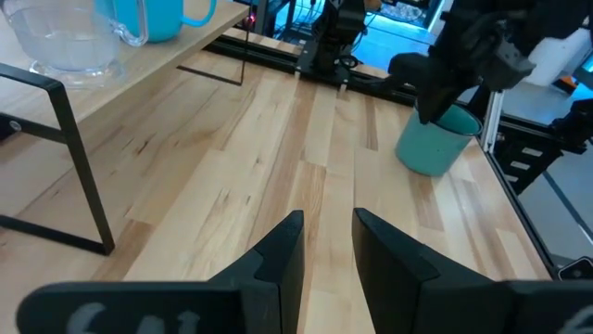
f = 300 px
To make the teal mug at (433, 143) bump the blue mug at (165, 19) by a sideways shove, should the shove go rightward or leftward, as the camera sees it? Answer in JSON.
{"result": "leftward"}
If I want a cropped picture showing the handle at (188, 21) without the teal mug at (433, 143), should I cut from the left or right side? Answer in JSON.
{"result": "right"}
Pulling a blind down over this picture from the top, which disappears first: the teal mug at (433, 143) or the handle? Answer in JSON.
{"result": "the handle"}
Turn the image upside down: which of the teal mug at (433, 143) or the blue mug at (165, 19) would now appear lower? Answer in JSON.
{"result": "the blue mug"}
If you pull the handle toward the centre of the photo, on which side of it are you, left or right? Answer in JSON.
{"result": "right"}
